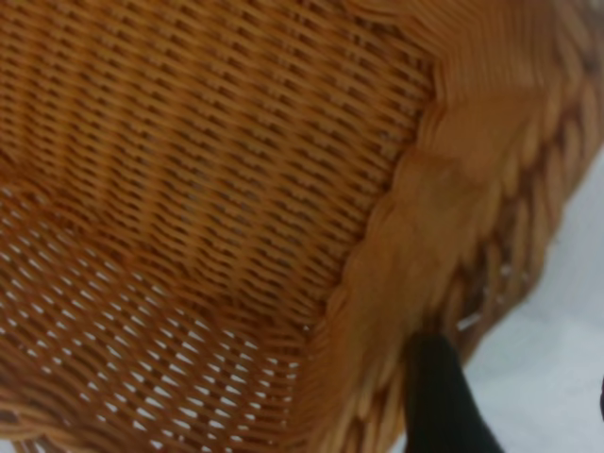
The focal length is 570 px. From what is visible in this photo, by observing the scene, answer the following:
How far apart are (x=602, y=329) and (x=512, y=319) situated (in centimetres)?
3.0

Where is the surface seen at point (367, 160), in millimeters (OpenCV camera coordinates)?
(25, -25, 206)

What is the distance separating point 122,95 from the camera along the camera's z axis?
22.8cm

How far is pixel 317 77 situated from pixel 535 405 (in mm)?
149

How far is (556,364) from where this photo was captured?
8.48 inches

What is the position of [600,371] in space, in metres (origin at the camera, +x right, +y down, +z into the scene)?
(0.110, 0.051, 0.211)

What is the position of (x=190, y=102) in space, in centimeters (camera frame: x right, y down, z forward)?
(-4.1, -4.9, 22.0)

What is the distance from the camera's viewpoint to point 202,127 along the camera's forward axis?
0.726ft

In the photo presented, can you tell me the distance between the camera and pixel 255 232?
0.227 meters

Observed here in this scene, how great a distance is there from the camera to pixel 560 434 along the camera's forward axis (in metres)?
0.222

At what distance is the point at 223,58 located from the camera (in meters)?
0.212

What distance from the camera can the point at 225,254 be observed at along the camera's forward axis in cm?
23.3

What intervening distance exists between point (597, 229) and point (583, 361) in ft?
0.164

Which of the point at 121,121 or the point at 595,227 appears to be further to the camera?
the point at 121,121

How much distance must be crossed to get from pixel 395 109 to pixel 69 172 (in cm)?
14.0

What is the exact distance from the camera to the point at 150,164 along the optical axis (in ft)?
0.763

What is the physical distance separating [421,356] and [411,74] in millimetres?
110

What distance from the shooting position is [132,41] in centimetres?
22.2

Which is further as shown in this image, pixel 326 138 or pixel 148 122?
pixel 148 122

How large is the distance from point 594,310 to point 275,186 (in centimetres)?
12.3
